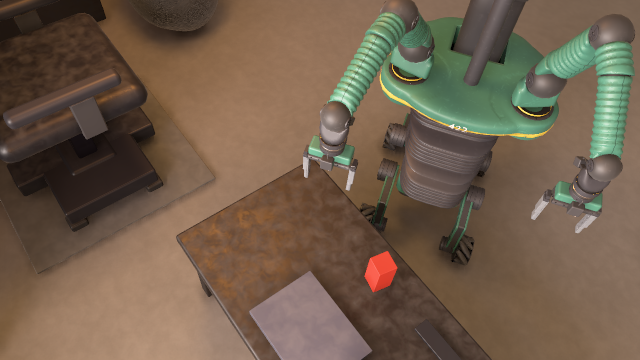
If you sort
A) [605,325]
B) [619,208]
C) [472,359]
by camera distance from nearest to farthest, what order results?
[472,359] < [605,325] < [619,208]

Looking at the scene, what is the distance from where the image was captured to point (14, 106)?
173.2cm

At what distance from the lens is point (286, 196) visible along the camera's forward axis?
70.40 inches

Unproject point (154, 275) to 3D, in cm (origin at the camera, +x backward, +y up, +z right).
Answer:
(-204.7, -37.0, -64.1)

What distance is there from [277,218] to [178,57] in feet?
4.464

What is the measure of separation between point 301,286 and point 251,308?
0.527 feet

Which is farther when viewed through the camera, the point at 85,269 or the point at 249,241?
the point at 85,269

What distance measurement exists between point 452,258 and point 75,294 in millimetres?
1458

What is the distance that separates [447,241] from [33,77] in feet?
5.324

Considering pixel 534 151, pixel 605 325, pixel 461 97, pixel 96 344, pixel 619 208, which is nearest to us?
pixel 461 97

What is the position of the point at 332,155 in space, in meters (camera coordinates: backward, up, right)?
(-1.314, 0.061, 0.031)

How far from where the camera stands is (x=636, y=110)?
268.9 centimetres

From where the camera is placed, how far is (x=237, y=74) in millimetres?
2666

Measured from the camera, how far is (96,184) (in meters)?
2.109

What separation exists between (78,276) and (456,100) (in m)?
1.532

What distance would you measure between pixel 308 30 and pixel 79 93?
1.522 m

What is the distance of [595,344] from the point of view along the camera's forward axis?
199.7 cm

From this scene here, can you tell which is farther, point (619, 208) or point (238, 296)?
point (619, 208)

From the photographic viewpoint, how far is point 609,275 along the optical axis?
2161 mm

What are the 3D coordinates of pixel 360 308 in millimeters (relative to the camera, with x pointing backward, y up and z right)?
(-1584, -385, 121)

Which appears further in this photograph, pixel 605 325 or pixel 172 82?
pixel 172 82

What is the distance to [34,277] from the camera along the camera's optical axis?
6.611 ft

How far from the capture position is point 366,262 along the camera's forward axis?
1669 millimetres
